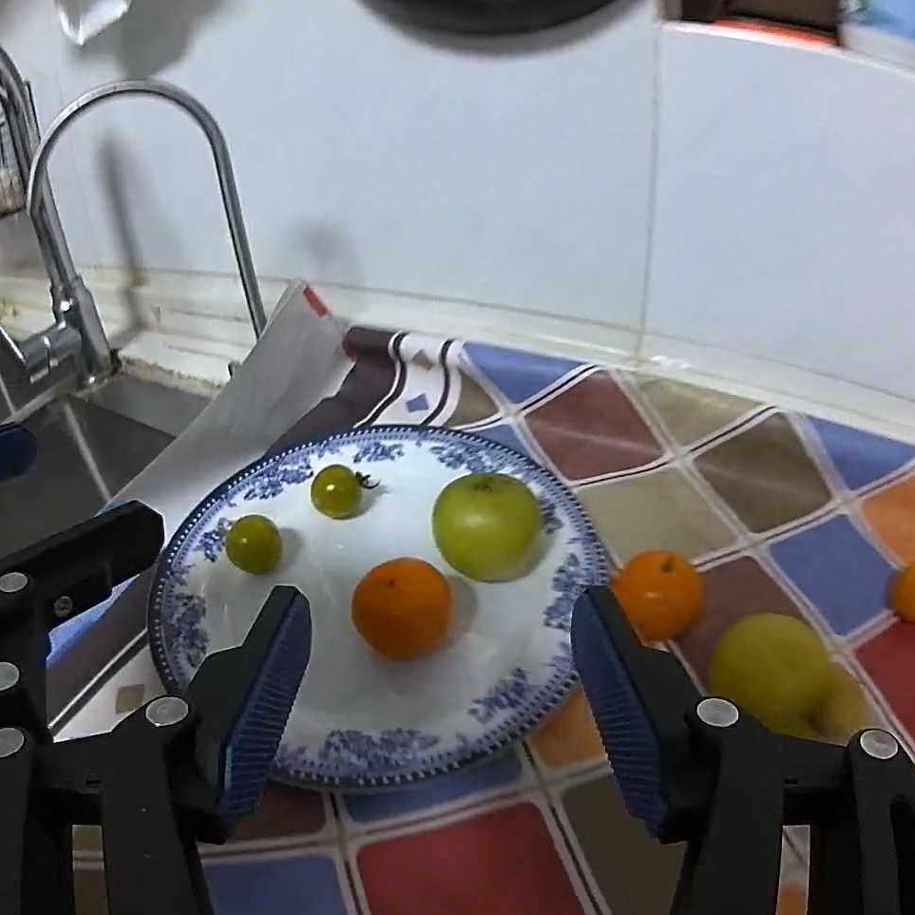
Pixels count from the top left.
<question>Tell me how far into the scene the blue-and-white plate located at (528, 699) sits, measured from the camera. I need it in centimeters.</question>
<answer>About 21.2 cm.</answer>
<question>The blue-and-white plate located at (528, 699) is how far from the green apple located at (487, 525)? I need it in centimeters.</question>
<answer>About 7.7 cm.</answer>
<question>gripper aperture needed for the green apple located at (487, 525)? I need it in centimeters.</question>
<answer>About 5.0 cm.</answer>
<question>Of the green apple located at (487, 525) and the yellow-green apple located at (771, 671), which has the smaller depth?</question>
<answer>The yellow-green apple.</answer>
